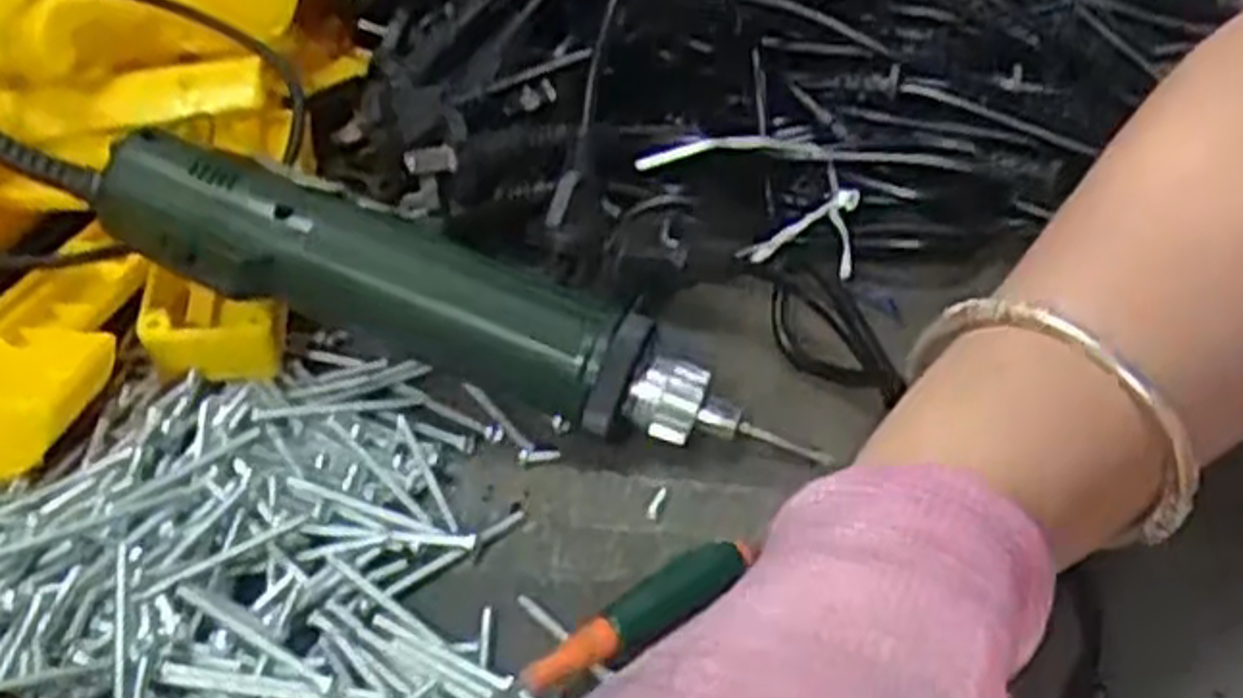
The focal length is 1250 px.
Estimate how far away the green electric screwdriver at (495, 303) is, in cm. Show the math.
Edge pixels: (102, 182), (826, 457)
Real size across the line of sight ≈ 25.5 cm
Apparent size = √((826 - 102)² + (457 - 182)²) = 774 px
Distance = focal length × real size / apparent size = 1250 × 25.5 / 774 = 41.2 cm
